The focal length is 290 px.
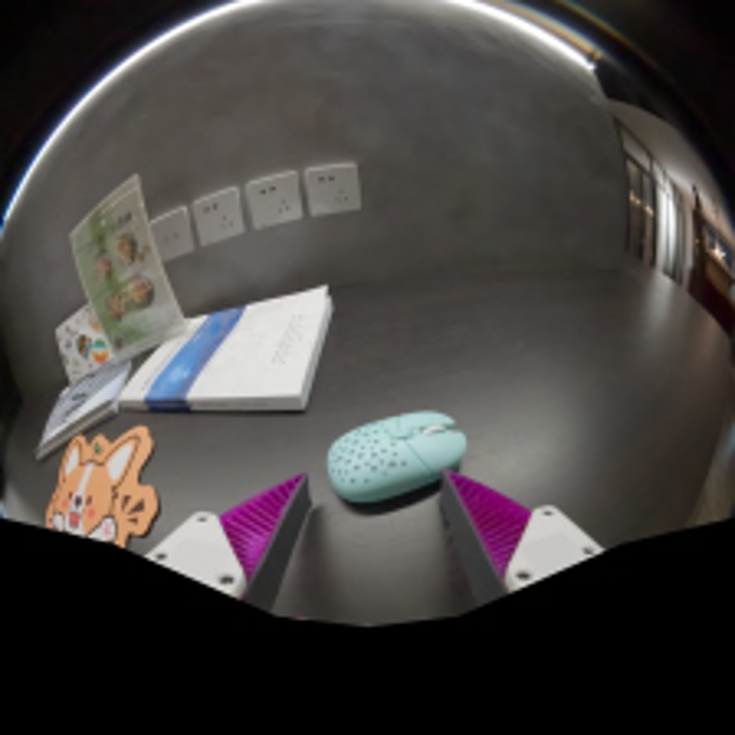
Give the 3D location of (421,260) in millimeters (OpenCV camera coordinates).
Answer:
(103, -204, 522)

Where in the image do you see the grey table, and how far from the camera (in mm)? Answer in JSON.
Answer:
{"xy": [493, 369], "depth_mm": 293}

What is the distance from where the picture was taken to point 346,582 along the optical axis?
14.1 centimetres

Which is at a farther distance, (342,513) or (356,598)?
(342,513)

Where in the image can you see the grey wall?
(257,132)

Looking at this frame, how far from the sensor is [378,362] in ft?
1.07

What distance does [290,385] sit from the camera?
274 millimetres

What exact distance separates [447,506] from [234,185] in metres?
0.52

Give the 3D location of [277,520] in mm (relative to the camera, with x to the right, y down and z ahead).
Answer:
(-40, 67, 108)

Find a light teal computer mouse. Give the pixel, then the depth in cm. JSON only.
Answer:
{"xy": [395, 454], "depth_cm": 18.4}

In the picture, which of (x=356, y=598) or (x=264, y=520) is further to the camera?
(x=356, y=598)

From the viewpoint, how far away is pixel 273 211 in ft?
1.36

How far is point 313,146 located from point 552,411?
50.8cm

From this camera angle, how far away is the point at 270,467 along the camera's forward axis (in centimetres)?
22.2

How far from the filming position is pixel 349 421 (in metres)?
0.26

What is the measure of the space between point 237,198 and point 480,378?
460mm

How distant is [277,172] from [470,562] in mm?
531

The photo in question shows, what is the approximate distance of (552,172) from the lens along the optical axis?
43.3 centimetres

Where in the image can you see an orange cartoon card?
(106, 487)

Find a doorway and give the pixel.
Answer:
(674,231)

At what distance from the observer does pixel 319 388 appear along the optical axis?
0.30 meters

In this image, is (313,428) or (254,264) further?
(254,264)
